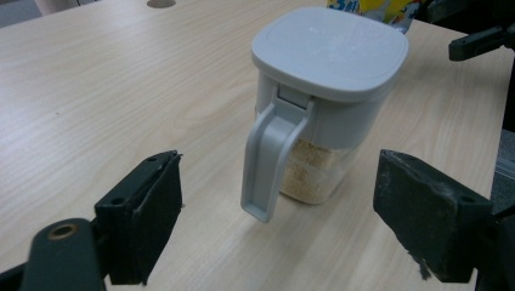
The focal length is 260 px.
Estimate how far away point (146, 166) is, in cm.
8.3
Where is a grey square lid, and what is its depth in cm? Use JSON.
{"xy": [330, 49], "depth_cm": 13.8}
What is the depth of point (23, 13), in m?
1.538
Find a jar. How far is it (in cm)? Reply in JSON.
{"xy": [322, 103], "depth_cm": 13.0}
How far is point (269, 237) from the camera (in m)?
0.186
